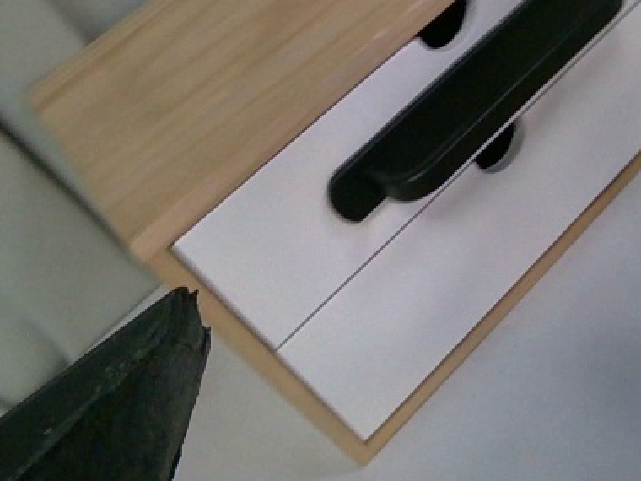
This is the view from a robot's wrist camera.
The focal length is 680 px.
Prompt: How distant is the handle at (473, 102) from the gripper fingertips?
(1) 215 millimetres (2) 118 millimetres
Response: (1) 215 millimetres

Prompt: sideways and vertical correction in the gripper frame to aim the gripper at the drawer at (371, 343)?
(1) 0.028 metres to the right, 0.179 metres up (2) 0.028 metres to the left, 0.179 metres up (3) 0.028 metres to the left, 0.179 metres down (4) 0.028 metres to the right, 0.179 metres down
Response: (3) 0.028 metres to the left, 0.179 metres down

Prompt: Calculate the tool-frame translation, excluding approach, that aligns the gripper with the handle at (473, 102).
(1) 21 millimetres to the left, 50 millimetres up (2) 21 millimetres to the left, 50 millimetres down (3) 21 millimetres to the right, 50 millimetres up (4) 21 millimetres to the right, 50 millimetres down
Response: (4) 21 millimetres to the right, 50 millimetres down

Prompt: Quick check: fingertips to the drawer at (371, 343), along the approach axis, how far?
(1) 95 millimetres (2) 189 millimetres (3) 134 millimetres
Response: (2) 189 millimetres

